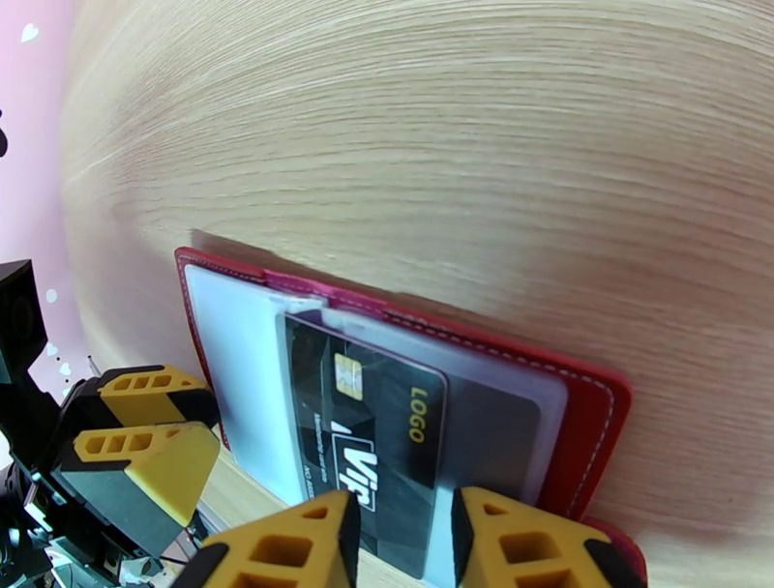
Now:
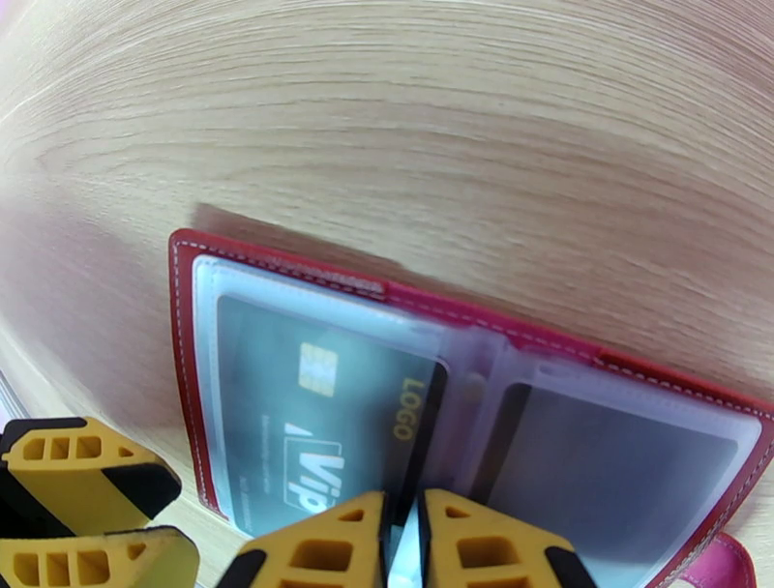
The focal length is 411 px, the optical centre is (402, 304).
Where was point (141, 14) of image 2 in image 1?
[150, 112]
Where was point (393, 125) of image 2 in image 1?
[265, 188]
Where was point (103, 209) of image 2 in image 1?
[153, 249]
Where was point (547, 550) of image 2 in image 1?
on the gripper
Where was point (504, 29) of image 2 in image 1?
[304, 104]
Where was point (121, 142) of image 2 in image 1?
[155, 204]
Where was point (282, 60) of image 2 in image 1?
[216, 150]
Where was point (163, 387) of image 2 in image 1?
[199, 371]
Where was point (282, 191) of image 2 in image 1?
[228, 236]
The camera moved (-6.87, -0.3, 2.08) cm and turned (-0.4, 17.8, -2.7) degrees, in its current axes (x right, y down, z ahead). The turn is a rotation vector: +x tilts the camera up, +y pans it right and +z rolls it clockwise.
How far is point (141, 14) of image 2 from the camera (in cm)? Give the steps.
Match in image 1: (150, 112)
Lens distortion: too large to triangulate
Depth by eye ≈ 8.3 cm
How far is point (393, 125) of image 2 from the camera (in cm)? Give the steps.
Match in image 1: (265, 188)
Lens distortion: too large to triangulate
Depth by eye ≈ 7.3 cm
